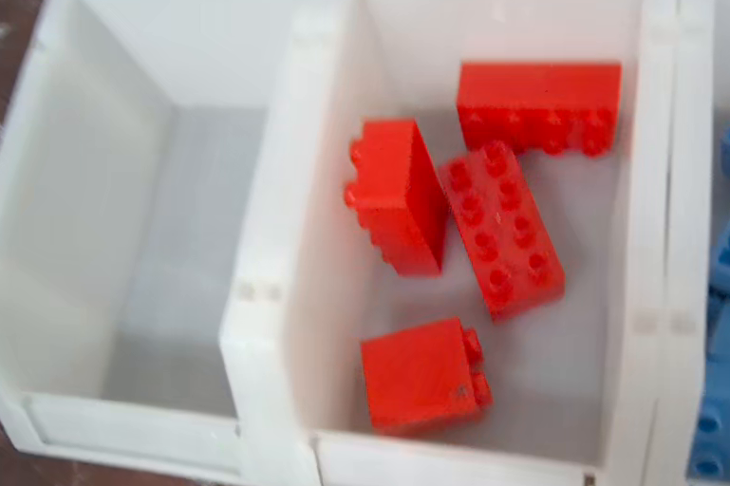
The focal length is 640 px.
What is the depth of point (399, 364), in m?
0.23
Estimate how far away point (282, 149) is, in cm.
21.6
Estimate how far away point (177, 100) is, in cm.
32.4
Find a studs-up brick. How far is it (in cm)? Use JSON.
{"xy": [491, 200], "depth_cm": 25.6}
